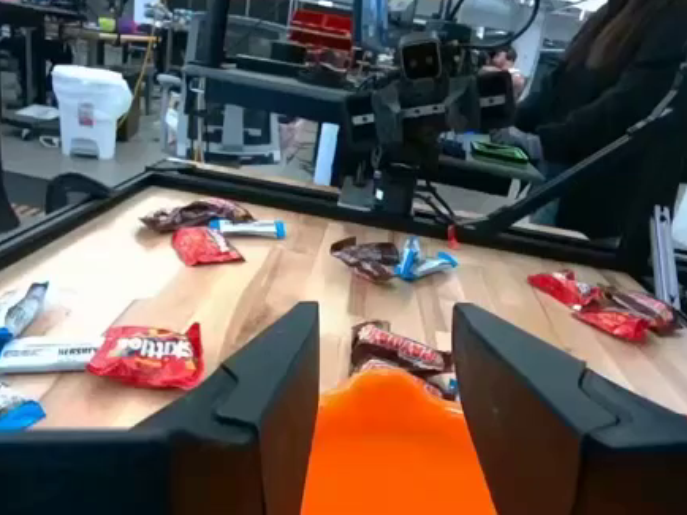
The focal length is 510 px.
[request] How far past the fingertips, in the pointing direction, is the brown candy bar at (377,343)?
A) 10.4 inches
B) 1.5 inches
C) 2.9 inches
D) 5.4 inches
[reply] A
[request] Given the wrist camera frame, should the end effector be moved up or down to point directly at the brown candy bar at (377,343)?
A) up
B) down
[reply] B
